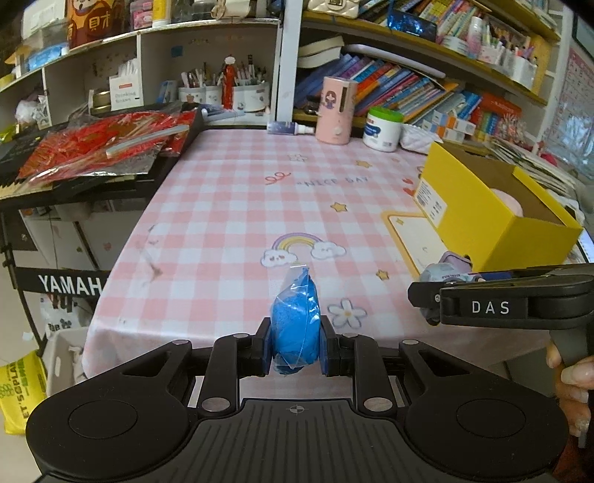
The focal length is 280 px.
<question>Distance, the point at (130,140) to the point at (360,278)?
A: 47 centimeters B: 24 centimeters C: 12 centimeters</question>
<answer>A</answer>
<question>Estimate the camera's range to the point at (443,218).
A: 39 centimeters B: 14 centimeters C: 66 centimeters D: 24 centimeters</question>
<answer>A</answer>
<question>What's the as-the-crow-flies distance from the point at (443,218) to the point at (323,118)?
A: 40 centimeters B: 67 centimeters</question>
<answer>A</answer>
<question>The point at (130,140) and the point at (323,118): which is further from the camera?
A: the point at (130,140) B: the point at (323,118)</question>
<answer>B</answer>
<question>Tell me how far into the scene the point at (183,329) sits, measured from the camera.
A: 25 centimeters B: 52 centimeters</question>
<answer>A</answer>
